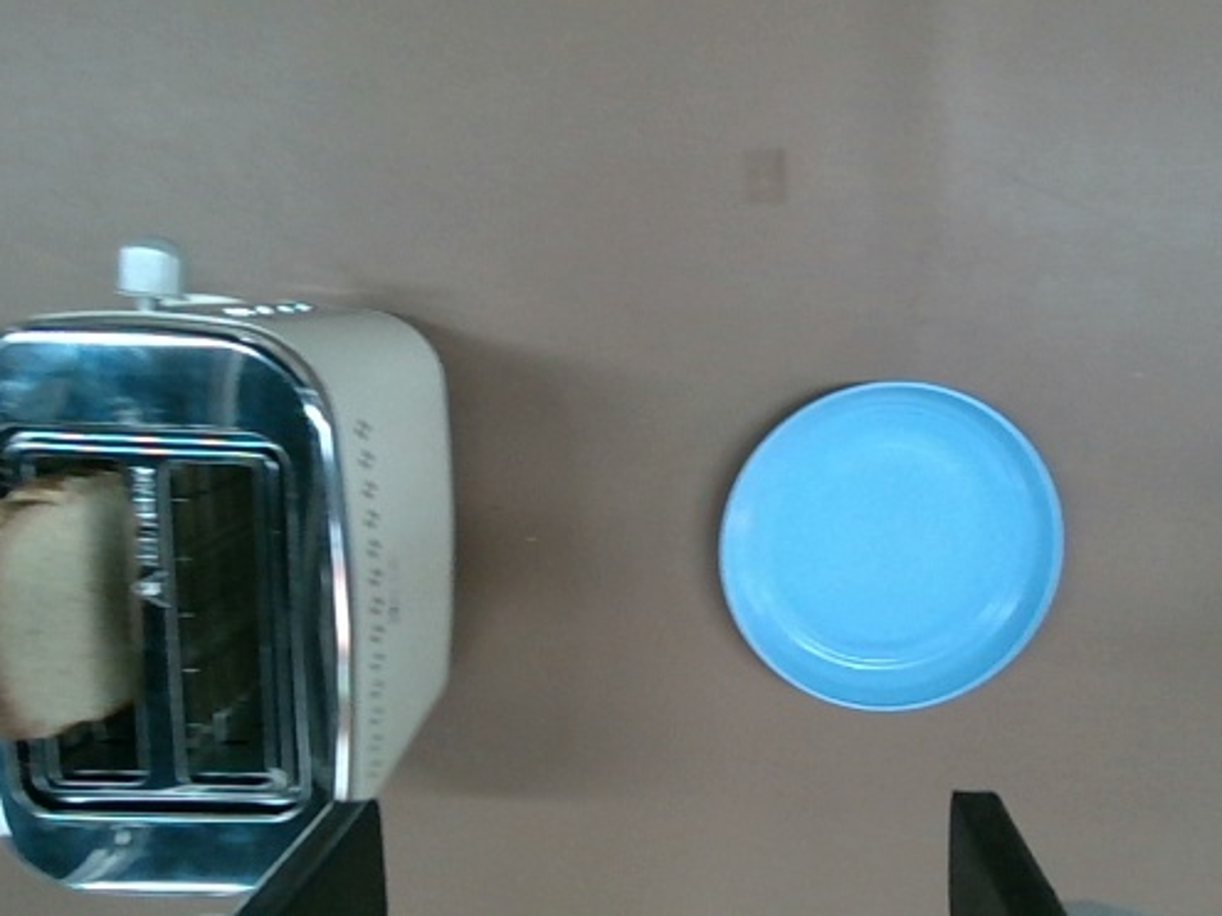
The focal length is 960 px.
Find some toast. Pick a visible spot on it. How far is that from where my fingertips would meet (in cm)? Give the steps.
Where the fingertips would meet: at (673, 814), depth ~ 16.4 cm
Toast: at (38, 618), depth ~ 35.6 cm
Forward = object depth - fingertip depth = 35.6 - 16.4 = 19.2 cm
Right of the fingertips ~ -25.1 cm
Down from the fingertips ~ 0.0 cm
Straight-line distance = sqrt(forward**2 + right**2 + down**2) = sqrt(19.2**2 + (-25.1)**2 + 0.0**2) = 31.6 cm
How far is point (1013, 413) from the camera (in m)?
0.565
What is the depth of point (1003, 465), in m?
0.558
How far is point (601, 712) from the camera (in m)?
0.591
